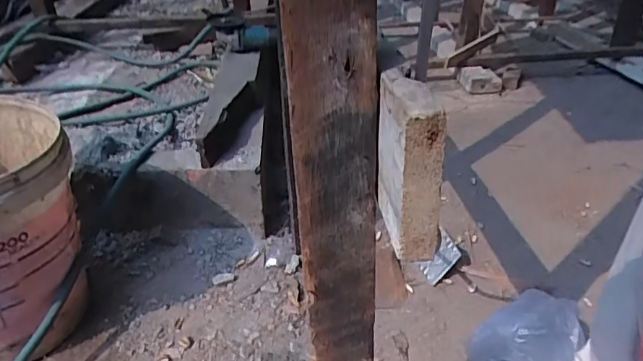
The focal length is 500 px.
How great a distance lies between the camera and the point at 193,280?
98.5 cm

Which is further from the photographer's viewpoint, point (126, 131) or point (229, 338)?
point (126, 131)

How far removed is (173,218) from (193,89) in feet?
1.69

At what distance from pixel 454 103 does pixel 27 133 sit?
1.32 m

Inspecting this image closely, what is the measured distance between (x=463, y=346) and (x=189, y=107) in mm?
878

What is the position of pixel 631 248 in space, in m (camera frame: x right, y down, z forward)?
(0.168, 0.037, 0.270)

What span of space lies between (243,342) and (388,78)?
0.69m

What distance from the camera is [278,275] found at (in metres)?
1.01

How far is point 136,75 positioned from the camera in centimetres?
148.4

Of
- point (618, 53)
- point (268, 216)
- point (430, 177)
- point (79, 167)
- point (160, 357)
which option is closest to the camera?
point (430, 177)

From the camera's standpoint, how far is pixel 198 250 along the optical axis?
1.05m

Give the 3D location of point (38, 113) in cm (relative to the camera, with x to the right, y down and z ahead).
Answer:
(-47.6, -11.2, 83.9)

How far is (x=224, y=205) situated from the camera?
1.06 meters

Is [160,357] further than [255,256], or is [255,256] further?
[255,256]

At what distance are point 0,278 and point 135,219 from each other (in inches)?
13.10

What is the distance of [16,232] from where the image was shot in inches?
27.75

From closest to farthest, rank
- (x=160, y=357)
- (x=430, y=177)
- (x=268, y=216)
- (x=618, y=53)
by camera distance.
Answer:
(x=430, y=177)
(x=160, y=357)
(x=268, y=216)
(x=618, y=53)

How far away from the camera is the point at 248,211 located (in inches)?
41.87

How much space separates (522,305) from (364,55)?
1.853 ft

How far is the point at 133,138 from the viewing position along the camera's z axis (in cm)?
117.0

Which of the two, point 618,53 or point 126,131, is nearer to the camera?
point 126,131

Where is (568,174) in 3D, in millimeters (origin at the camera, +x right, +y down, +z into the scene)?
(639, -16, 1292)

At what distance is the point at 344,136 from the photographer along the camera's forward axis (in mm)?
328
